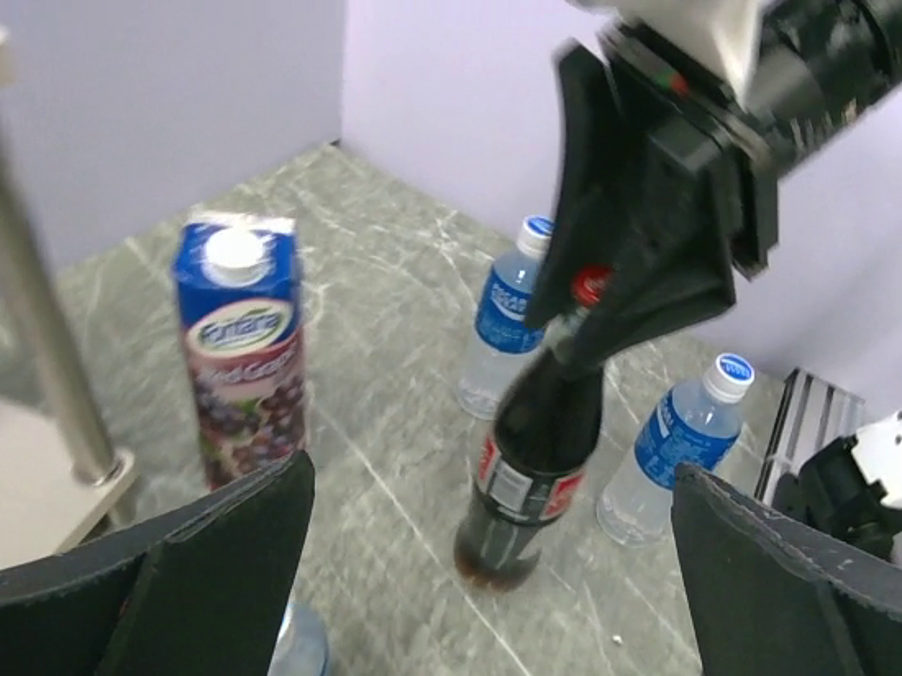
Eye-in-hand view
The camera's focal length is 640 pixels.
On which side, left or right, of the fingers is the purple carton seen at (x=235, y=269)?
left
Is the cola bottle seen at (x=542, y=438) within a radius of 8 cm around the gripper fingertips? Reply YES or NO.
NO.
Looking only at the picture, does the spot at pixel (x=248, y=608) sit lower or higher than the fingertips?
Lower.
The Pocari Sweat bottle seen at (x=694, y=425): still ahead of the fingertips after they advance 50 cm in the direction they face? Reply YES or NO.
NO.
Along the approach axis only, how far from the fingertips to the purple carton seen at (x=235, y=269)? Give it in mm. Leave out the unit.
199
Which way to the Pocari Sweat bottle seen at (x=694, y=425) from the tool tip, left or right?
right
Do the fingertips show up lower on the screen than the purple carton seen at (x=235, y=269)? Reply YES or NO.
YES.
